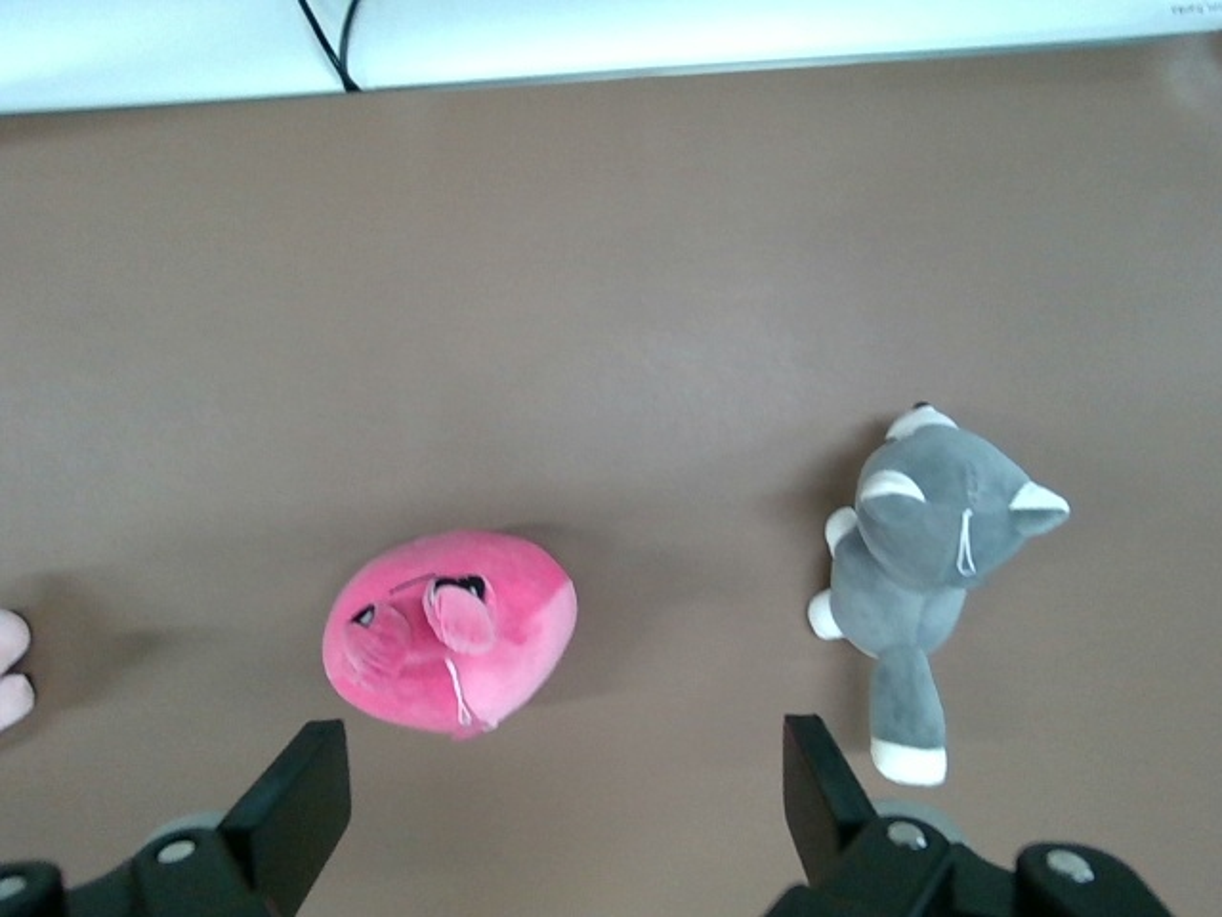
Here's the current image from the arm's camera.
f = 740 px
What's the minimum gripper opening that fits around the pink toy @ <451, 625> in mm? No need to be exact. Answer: It measures about 166 millimeters.
